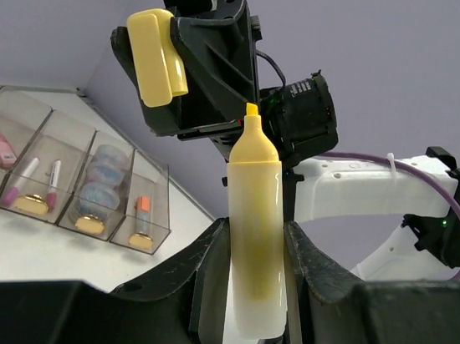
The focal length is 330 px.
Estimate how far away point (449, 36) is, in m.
0.607
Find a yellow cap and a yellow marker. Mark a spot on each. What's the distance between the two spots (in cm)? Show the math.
Yellow cap: pixel (253, 148), depth ≈ 13.8 cm
Yellow marker: pixel (253, 169), depth ≈ 13.6 cm
Gap across the image ≈ 0.9 cm
Depth gap = 13.8 - 13.6 = 0.2 cm
Distance = √(gap across the image² + depth gap²) = √(0.9² + 0.2²) = 0.9 cm
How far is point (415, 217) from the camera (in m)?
0.427
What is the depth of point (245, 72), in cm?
23.0
